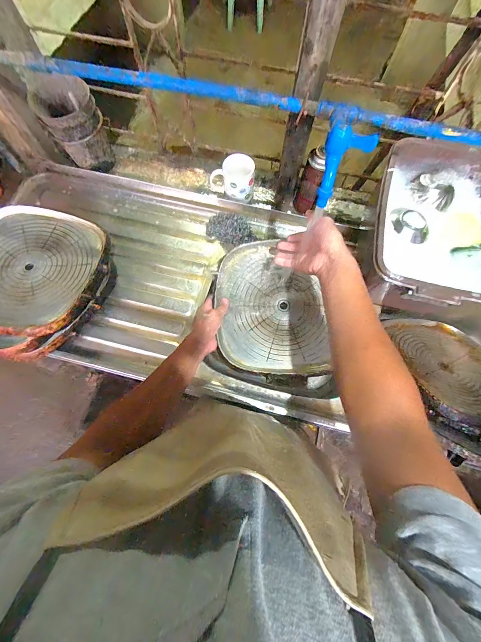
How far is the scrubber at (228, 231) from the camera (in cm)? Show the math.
Edges: (206, 234), (256, 236)
True size ≈ 13.2 cm
Size in the image = √((256 − 206)² + (236 − 234)²) = 50 px
Focal length ≈ 280 px
Distance = focal length × true size ÷ size in the image = 280 × 13.2 ÷ 50 = 73.9 cm
